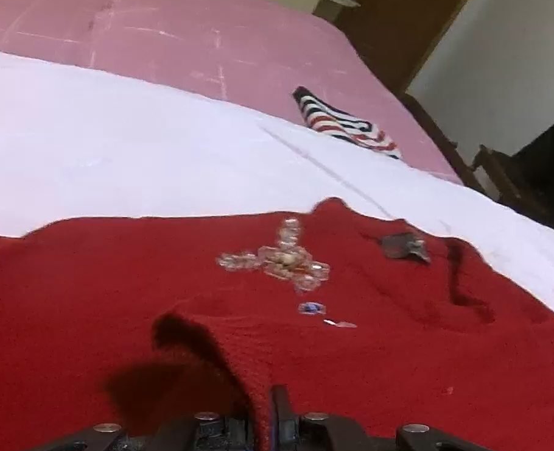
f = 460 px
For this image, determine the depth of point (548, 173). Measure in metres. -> 2.14 metres
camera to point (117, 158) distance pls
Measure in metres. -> 0.23 metres
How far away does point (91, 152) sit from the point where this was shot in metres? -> 0.22 metres
